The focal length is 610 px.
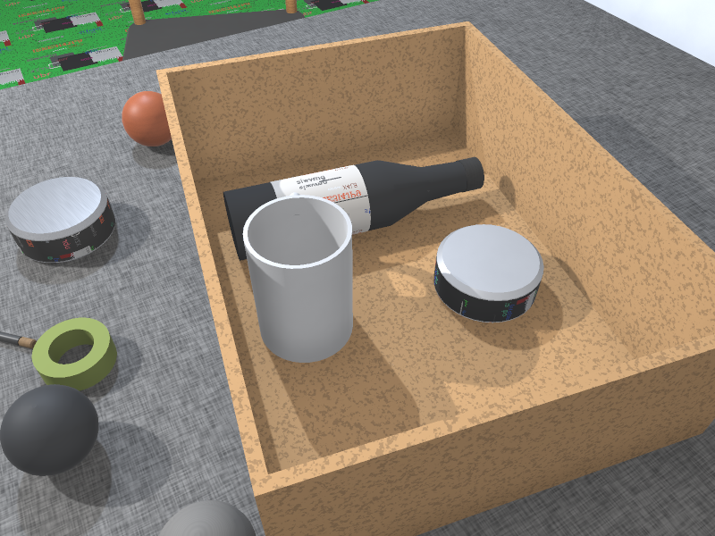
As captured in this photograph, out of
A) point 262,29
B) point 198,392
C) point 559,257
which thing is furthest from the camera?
point 262,29

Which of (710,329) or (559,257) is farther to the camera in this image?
(559,257)

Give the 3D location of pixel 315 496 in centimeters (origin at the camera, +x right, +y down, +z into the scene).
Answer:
(-2.0, 10.8, 29.0)

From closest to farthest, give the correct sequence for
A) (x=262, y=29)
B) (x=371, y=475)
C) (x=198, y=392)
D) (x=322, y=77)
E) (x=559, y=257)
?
(x=371, y=475)
(x=198, y=392)
(x=559, y=257)
(x=322, y=77)
(x=262, y=29)

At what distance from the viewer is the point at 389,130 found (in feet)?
2.135

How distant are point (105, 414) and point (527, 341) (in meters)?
0.316

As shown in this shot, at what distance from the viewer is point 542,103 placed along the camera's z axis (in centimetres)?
50.0

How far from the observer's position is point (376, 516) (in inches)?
13.13

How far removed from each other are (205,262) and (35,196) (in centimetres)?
26.9

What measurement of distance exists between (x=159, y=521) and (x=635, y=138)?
1.960ft

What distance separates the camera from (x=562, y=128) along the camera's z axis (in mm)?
482

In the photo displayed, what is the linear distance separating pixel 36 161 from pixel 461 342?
0.479 metres

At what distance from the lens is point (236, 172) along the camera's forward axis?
623 mm

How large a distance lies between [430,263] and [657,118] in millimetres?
363

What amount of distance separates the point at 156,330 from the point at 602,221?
1.162 feet

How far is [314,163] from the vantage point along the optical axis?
0.635m

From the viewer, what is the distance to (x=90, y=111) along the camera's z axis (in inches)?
27.89

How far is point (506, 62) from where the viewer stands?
0.542 m

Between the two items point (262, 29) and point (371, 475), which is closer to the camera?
point (371, 475)

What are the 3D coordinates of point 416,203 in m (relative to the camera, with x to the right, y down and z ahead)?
(0.053, -0.058, 0.545)

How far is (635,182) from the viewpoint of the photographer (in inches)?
16.71

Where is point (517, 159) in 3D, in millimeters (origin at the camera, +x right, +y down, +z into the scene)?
(145, -99, 559)
